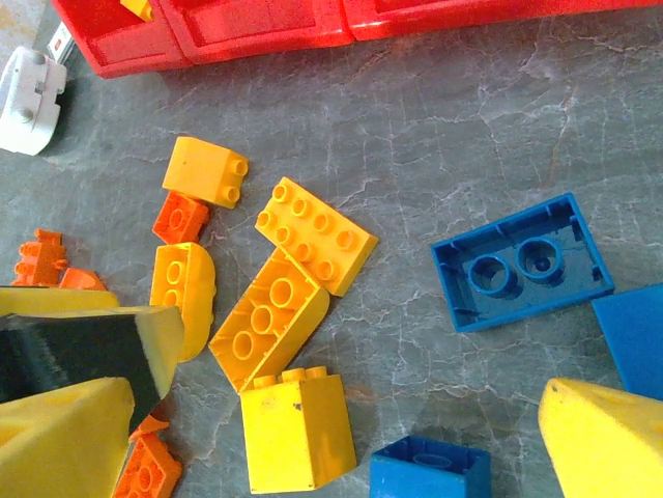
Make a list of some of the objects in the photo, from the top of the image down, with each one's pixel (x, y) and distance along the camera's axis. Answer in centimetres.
- red plastic tray: [206, 31], 22.8 cm
- red plastic tray: [115, 42], 28.2 cm
- white plastic object: [30, 81], 36.9 cm
- yellow toy block: [200, 169], 22.7 cm
- orange toy block: [181, 218], 24.7 cm
- yellow toy block: [332, 247], 18.6 cm
- blue toy block: [543, 257], 13.5 cm
- orange toy block: [41, 264], 33.5 cm
- yellow toy block: [183, 277], 22.4 cm
- yellow toy block: [23, 301], 19.6 cm
- yellow toy block: [283, 306], 17.9 cm
- blue toy block: [629, 321], 10.3 cm
- yellow toy block: [298, 435], 15.1 cm
- blue toy block: [411, 466], 12.6 cm
- orange toy block: [150, 471], 21.8 cm

